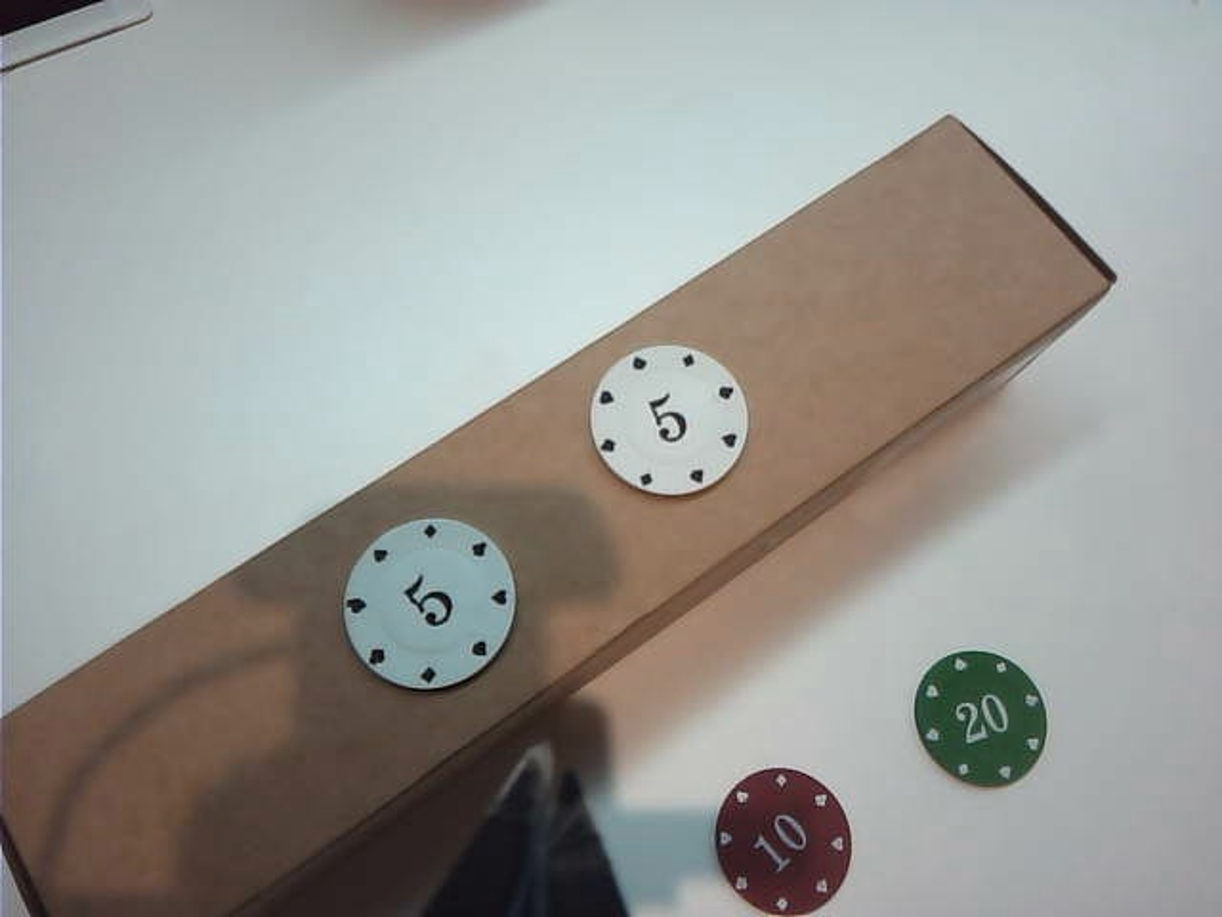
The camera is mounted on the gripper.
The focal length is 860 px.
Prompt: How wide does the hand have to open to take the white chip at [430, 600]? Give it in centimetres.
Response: 3.8 cm.

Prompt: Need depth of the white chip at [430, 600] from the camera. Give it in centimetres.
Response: 19.7 cm.

